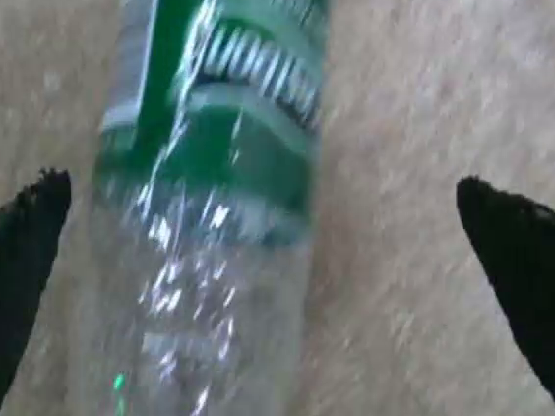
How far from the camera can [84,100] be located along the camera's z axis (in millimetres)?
139

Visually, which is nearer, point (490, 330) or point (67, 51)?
point (67, 51)

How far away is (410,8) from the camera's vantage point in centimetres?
18.9

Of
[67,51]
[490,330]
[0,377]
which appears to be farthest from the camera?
[490,330]

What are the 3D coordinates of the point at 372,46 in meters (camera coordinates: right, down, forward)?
(0.034, -0.045, 0.180)

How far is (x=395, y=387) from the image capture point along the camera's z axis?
161 mm

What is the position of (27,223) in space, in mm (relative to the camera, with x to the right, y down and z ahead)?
(-52, 2, 94)

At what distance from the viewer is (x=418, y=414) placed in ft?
0.53

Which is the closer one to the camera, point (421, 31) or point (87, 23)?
point (87, 23)

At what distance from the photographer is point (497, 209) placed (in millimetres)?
115

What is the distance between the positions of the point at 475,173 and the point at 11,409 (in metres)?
0.17

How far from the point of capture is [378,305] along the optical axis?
16.4 centimetres

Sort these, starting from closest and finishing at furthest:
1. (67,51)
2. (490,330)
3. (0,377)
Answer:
(0,377) → (67,51) → (490,330)

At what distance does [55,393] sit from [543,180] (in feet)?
0.61

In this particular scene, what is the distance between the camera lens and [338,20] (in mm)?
177

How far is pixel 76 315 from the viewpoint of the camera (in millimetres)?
127

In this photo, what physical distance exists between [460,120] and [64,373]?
153 millimetres

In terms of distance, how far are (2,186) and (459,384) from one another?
153 millimetres

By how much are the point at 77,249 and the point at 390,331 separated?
10.2 centimetres

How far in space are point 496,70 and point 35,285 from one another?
0.589 ft

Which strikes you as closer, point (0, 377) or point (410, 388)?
point (0, 377)

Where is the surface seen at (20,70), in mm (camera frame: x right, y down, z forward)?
(-77, -31, 134)

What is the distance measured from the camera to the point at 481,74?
19.6 cm
